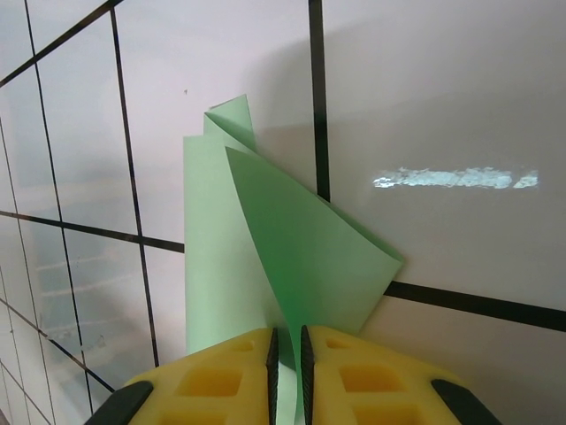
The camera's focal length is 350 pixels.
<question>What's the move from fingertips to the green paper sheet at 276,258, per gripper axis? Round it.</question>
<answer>Should be 0.00 m to the left, 0.02 m up and 0.01 m forward.</answer>
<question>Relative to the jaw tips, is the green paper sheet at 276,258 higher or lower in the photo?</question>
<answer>The green paper sheet at 276,258 is higher in the photo.</answer>
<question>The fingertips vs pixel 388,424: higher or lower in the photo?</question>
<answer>The fingertips are higher in the photo.</answer>
